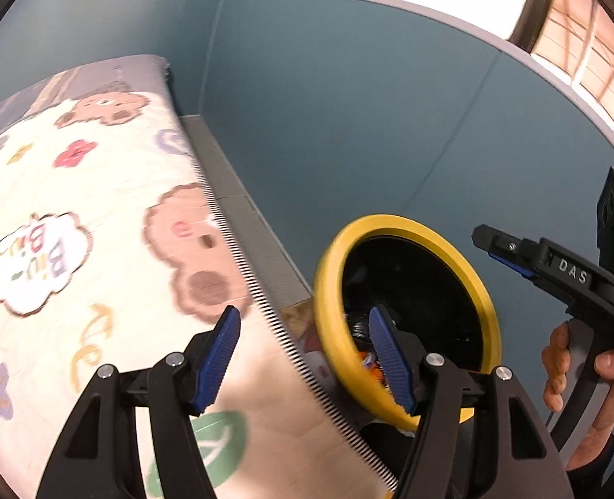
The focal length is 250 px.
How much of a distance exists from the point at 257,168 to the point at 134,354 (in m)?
0.89

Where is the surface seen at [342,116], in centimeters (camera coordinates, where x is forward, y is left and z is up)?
(55.0, -8.7, 32.1)

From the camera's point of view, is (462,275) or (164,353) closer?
(164,353)

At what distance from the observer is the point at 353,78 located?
0.48 metres

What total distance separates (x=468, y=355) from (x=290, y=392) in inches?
10.41

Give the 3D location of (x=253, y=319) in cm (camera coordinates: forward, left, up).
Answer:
(21.7, 4.8, -6.2)

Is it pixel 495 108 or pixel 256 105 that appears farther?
pixel 256 105

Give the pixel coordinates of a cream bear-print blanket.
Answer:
(78, 244)

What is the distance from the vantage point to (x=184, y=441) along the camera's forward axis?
42mm

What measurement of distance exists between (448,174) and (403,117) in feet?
0.48

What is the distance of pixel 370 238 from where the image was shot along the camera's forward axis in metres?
0.31

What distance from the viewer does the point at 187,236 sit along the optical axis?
0.805 feet

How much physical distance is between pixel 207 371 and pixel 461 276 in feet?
1.21

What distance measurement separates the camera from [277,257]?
93.3 cm

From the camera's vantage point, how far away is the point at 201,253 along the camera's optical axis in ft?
0.78

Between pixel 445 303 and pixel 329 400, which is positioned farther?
pixel 445 303

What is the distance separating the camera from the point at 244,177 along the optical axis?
1071mm

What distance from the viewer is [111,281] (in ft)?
0.61

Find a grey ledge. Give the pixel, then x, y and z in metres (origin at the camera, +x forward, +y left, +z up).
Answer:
(239, 207), at (1.022, 0.283, 0.173)
